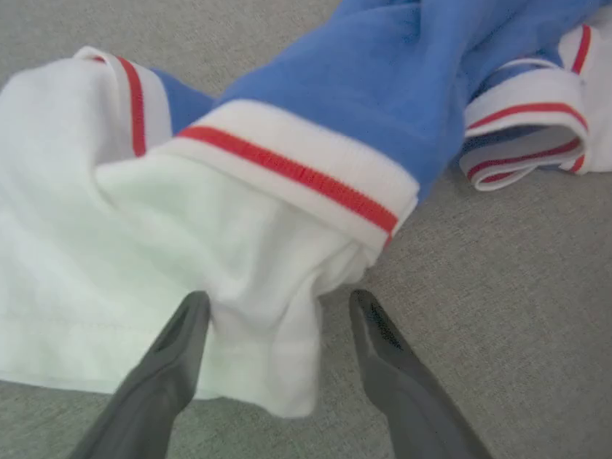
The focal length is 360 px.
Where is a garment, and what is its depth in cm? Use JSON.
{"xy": [611, 108], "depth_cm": 17.1}
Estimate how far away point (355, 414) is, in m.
0.129
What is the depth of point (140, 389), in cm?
7.1
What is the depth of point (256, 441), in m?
0.123
